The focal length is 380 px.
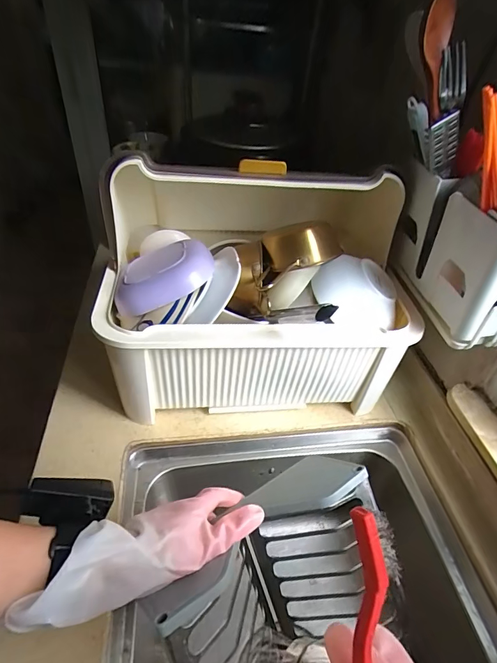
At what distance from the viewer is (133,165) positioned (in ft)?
1.465

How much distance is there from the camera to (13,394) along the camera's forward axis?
1775 mm

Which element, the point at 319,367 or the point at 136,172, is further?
the point at 319,367

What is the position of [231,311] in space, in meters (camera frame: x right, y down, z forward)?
(-0.024, -0.028, 0.532)

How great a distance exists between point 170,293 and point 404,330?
11.90 inches

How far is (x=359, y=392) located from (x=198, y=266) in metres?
0.299

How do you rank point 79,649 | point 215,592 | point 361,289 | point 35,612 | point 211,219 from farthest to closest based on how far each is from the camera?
point 211,219 > point 361,289 > point 79,649 > point 215,592 > point 35,612

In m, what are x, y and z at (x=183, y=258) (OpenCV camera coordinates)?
(-0.084, -0.094, 0.490)

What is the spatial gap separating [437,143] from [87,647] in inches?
24.97

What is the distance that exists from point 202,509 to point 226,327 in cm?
20.3

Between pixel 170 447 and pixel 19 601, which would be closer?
pixel 19 601

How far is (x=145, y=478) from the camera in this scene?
0.552 m

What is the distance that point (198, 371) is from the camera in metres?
0.492

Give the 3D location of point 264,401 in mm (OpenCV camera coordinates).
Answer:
(24, 106, 574)

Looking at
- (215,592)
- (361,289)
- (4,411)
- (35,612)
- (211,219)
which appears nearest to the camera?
(35,612)

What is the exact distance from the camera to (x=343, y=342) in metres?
0.474

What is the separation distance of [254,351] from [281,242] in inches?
6.60

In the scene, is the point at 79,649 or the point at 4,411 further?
the point at 4,411

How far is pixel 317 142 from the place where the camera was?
39.46 inches

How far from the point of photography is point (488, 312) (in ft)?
1.400

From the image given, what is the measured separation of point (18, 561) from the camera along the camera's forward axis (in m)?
0.269

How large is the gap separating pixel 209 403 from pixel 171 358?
0.128 metres

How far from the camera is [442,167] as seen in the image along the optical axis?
446 mm
